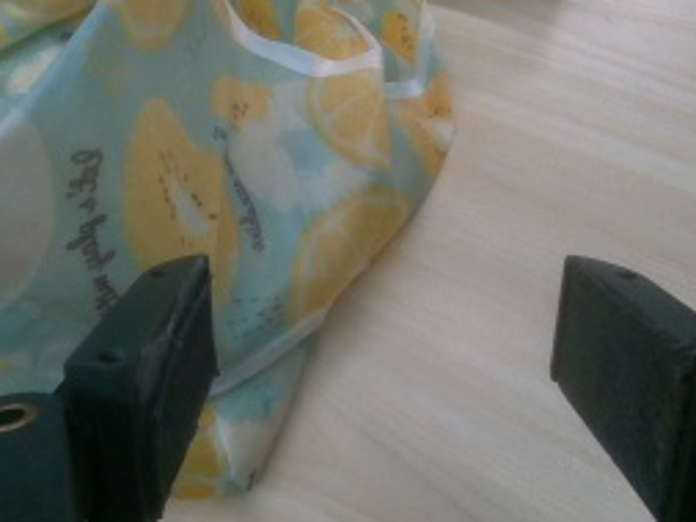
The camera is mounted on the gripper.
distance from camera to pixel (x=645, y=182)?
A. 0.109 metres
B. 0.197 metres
B.
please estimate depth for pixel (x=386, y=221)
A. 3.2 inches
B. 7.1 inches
B.
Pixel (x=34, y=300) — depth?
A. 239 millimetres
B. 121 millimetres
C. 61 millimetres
B.
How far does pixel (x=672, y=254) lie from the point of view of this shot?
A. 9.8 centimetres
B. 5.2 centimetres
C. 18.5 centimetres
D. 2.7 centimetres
C.
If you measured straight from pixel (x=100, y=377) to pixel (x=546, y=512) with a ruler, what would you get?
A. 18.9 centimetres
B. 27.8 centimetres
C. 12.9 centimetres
C.
